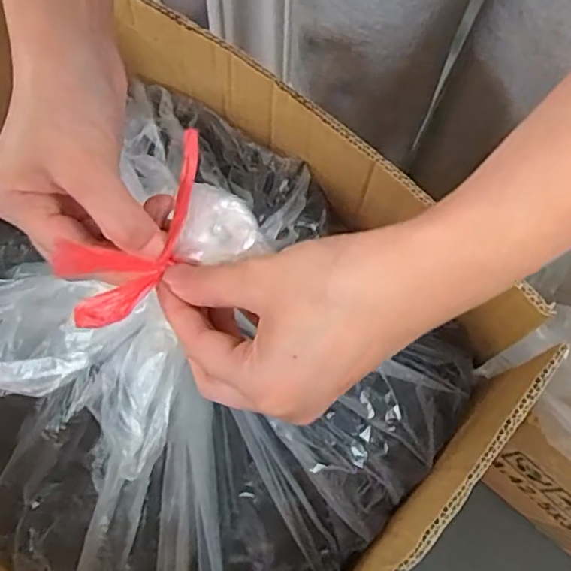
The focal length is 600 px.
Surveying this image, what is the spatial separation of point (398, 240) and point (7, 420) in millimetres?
297

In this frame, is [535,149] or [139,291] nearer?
[535,149]

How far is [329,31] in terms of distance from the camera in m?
0.486

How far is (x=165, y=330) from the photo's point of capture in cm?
28.6

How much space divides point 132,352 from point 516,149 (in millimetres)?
192

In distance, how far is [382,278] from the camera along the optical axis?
0.214 m

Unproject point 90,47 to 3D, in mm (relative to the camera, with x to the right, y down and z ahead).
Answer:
(-86, -105, 265)

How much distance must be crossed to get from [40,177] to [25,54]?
5.3cm

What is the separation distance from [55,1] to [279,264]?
5.84 inches

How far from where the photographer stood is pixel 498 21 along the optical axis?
1.531ft

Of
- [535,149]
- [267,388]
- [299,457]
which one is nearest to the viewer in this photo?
[535,149]

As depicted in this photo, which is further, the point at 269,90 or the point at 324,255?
the point at 269,90

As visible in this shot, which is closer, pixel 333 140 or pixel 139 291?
pixel 139 291

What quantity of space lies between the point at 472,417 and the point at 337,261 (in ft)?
0.858

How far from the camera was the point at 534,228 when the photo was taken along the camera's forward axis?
201mm

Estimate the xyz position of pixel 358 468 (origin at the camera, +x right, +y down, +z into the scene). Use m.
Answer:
(0.046, 0.116, 0.383)

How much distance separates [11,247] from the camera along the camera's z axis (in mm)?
456

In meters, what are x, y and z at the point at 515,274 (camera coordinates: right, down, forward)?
(0.082, -0.004, 0.214)

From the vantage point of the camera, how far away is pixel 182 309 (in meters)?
0.265

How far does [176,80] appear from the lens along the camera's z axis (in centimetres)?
49.4

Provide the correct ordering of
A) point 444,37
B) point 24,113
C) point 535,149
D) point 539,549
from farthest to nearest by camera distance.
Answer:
1. point 539,549
2. point 444,37
3. point 24,113
4. point 535,149

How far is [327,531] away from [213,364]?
208mm

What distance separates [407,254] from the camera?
0.699 feet
